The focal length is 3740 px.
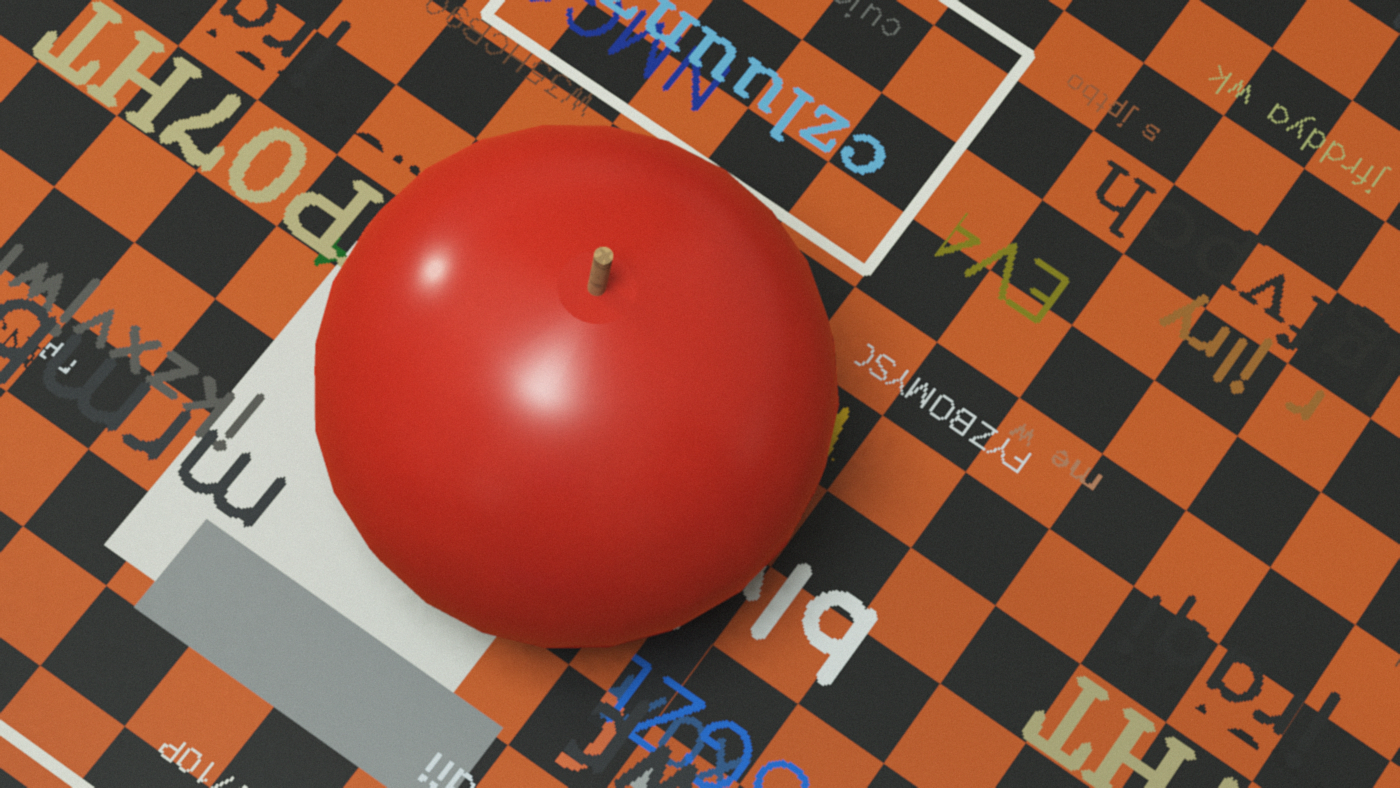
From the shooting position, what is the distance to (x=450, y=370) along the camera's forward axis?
493 millimetres

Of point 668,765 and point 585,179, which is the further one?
point 668,765

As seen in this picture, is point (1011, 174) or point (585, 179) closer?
point (585, 179)

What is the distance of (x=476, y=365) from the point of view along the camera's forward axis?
492 mm

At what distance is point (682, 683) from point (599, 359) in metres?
0.073

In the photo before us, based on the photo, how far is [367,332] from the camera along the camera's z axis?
0.502 meters

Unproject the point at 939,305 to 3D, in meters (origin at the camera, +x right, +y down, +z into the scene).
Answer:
(0.037, -0.014, 0.574)

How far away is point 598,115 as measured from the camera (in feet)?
1.902

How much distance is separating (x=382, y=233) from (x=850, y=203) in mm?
96

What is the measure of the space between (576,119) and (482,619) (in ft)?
0.328

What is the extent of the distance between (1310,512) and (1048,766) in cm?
5.9

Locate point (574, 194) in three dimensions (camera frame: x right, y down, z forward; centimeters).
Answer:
(-1.7, -2.7, 50.1)

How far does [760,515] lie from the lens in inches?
19.90

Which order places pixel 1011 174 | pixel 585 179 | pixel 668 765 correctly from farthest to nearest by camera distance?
pixel 1011 174 → pixel 668 765 → pixel 585 179

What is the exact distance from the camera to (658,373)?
1.615 ft

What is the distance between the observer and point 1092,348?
574 mm

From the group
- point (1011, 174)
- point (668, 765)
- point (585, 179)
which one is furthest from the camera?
point (1011, 174)

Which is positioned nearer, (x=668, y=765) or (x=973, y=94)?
(x=668, y=765)

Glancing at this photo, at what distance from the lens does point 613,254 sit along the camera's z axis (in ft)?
1.628

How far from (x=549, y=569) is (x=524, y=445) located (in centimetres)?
1.8

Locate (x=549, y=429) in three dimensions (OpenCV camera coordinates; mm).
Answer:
(-20, 5, 490)

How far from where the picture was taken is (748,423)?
0.498 m

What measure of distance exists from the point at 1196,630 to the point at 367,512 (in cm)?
13.1
